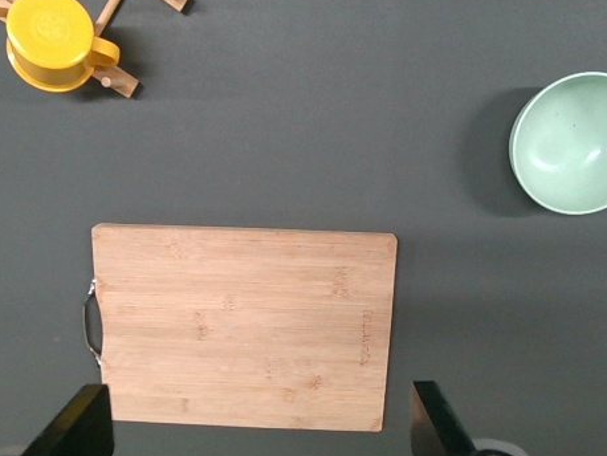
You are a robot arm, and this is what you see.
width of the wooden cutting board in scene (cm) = 32.4
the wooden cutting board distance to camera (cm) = 57.8
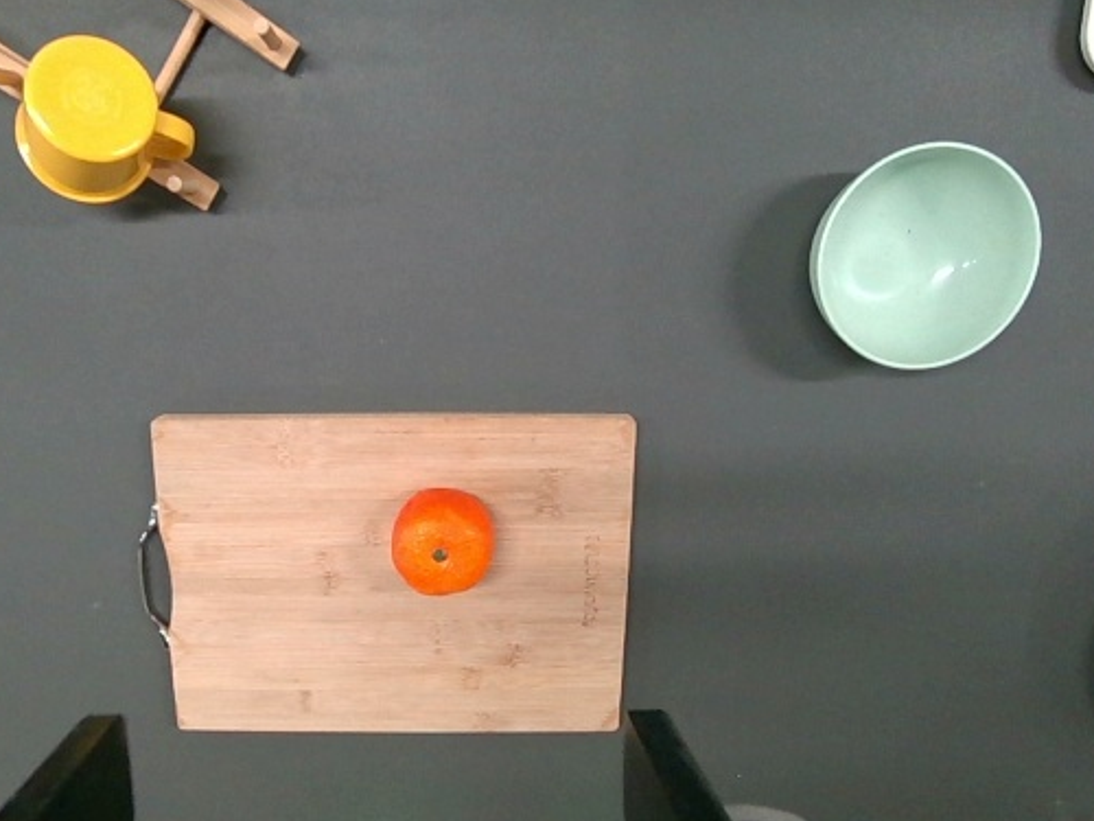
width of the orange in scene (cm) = 6.5
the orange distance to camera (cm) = 53.4
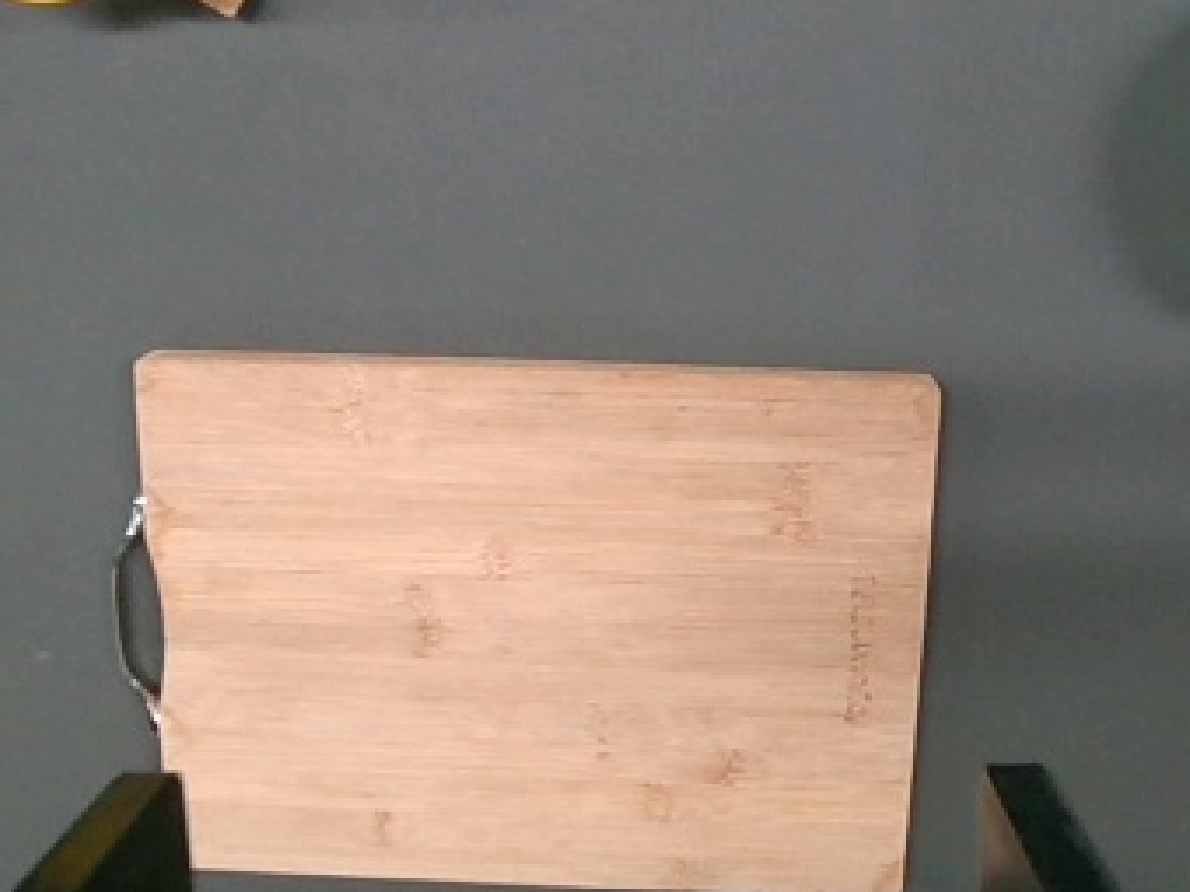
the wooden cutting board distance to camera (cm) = 57.8
